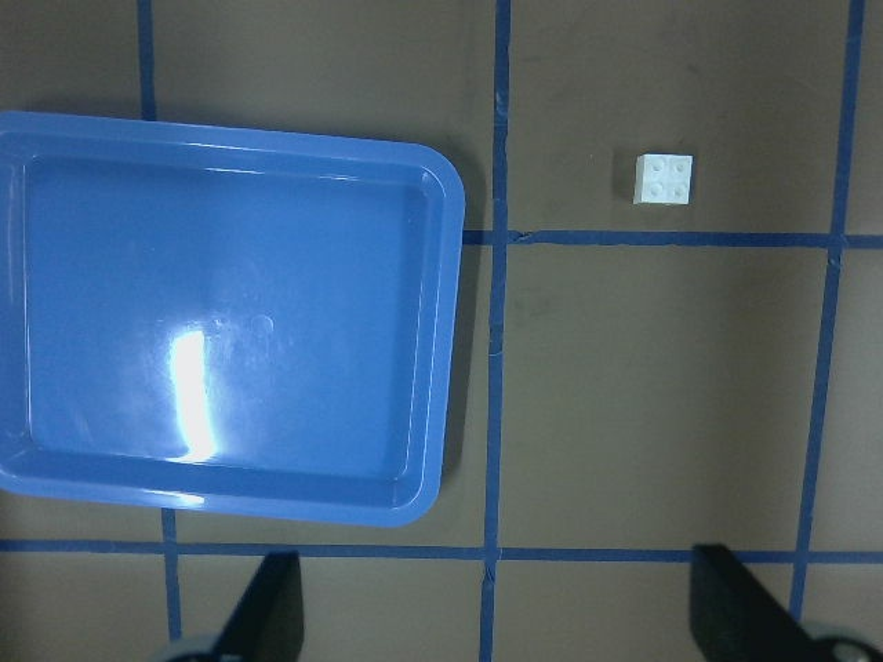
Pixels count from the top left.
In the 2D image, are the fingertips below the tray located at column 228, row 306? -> yes
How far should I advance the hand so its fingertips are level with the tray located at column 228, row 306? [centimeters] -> 31.1
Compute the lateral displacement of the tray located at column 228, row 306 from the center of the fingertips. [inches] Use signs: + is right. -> -6.7
